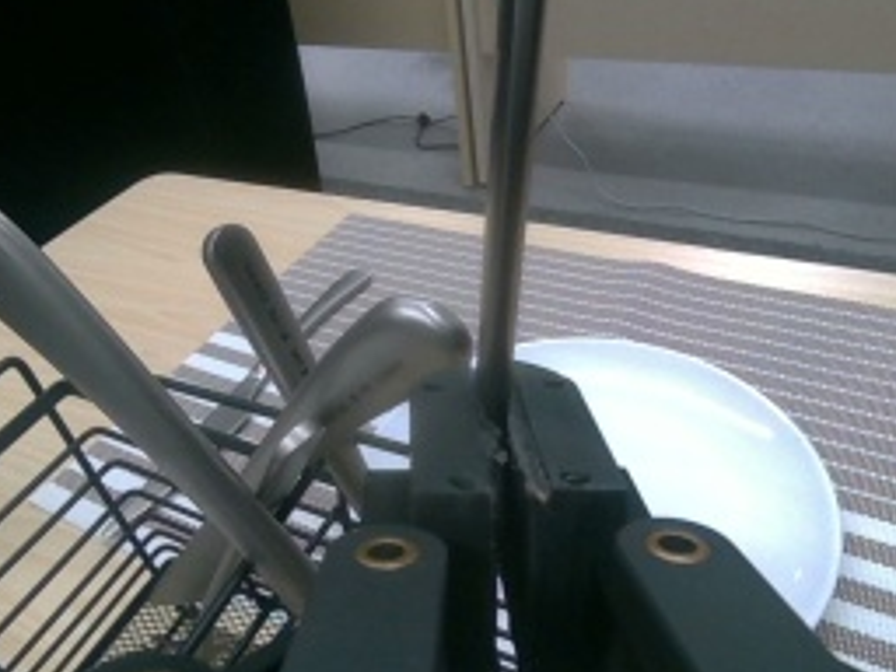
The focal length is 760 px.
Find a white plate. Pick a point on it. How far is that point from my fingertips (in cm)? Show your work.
Where the fingertips would meet: pixel (476, 416), depth ≈ 11.2 cm
White plate: pixel (719, 456), depth ≈ 34.2 cm
Ahead = object depth − fingertip depth = 34.2 − 11.2 = 23.0 cm
Right of the fingertips ≈ 12.8 cm
Down from the fingertips ≈ 3.2 cm
Total distance = √(ahead² + right² + down²) = √(23.0² + 12.8² + 3.2²) = 26.5 cm
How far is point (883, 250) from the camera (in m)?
1.51
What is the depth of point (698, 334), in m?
0.42
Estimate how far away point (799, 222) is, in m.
1.62
